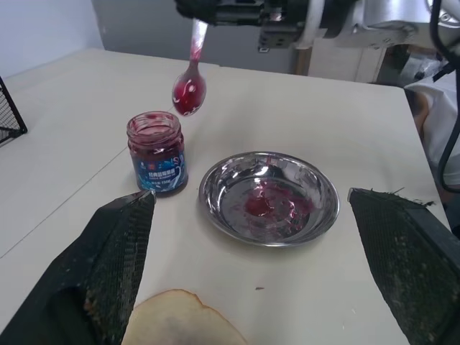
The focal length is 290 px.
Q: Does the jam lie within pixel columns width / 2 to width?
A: No.
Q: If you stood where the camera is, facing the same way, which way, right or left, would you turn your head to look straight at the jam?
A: Left.
